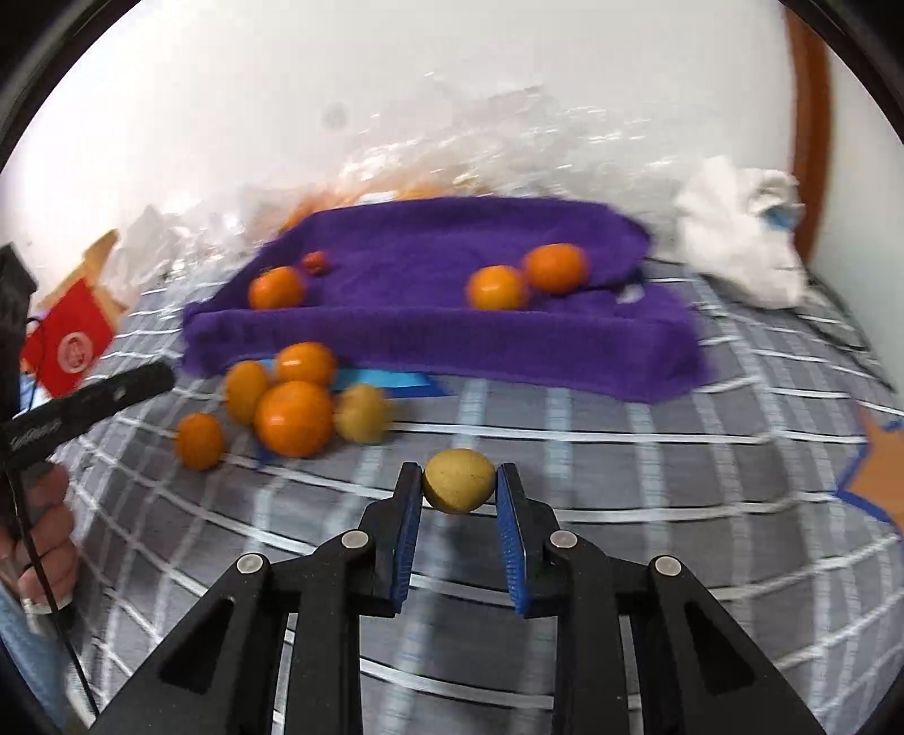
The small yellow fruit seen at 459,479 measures 2.3 centimeters across.
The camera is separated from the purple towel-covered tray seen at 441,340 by 17.7 centimeters.
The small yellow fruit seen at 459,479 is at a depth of 10.5 centimeters.
